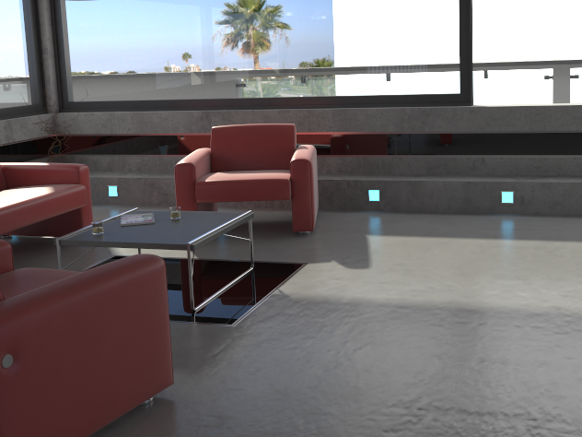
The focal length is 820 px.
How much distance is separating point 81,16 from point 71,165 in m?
2.83

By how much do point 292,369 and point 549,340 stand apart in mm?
1378

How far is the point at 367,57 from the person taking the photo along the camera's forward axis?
8.22 meters

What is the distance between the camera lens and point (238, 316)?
4.98 meters

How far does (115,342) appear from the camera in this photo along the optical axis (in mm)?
3499

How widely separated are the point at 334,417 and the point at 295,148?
4342 mm

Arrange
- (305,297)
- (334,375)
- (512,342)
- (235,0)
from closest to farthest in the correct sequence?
1. (334,375)
2. (512,342)
3. (305,297)
4. (235,0)

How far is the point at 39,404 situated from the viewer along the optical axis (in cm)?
315

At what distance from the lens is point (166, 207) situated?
28.1 feet

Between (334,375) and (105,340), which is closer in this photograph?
(105,340)

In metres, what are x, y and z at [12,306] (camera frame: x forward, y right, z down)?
(3.08, -1.03, 0.32)

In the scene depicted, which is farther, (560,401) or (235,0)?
(235,0)

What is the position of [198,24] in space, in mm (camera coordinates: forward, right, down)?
(8745, -998, -2091)

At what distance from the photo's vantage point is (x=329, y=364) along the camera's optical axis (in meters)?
4.15

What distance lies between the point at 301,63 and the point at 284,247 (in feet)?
8.58

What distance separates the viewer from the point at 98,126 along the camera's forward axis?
9180 mm

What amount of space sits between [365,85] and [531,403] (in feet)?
17.0

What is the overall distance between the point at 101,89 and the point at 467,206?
4.36 meters

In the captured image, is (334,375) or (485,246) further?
(485,246)

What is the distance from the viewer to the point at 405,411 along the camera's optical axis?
358 centimetres

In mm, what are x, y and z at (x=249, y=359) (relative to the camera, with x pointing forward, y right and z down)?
(4286, -215, 725)

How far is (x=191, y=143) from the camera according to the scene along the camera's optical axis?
29.0ft

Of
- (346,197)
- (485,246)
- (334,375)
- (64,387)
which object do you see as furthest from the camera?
(346,197)
